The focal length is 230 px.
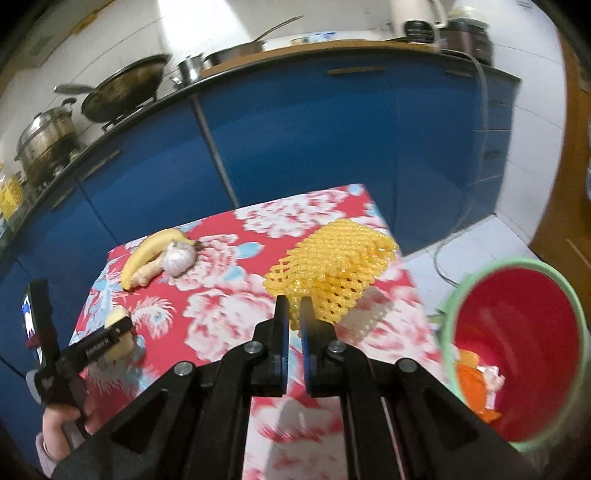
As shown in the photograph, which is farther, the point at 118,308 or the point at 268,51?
the point at 268,51

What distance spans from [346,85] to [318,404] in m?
0.575

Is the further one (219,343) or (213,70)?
(213,70)

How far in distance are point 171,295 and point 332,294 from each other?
23.7 cm

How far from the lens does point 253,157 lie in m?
0.493

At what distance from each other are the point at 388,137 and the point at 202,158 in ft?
1.573

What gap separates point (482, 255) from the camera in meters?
0.772

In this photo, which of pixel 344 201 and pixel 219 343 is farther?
pixel 344 201

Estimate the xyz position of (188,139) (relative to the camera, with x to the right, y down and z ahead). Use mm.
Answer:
(-234, -233, 424)

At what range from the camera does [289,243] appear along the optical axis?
0.297 meters

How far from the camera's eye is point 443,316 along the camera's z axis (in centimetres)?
20.5

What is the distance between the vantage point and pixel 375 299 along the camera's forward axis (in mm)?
208

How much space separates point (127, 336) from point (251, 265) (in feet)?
0.637

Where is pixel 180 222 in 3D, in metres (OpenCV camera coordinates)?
(-0.300, -0.059, 0.545)

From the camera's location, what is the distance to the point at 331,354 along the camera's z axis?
0.074m

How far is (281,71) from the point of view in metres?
0.378

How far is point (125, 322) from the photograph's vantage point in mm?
220

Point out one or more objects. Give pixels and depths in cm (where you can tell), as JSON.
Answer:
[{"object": "red bin", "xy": [517, 332]}, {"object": "garlic bulb", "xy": [178, 257], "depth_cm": 28.4}, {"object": "yellow foam fruit net", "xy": [332, 269]}]
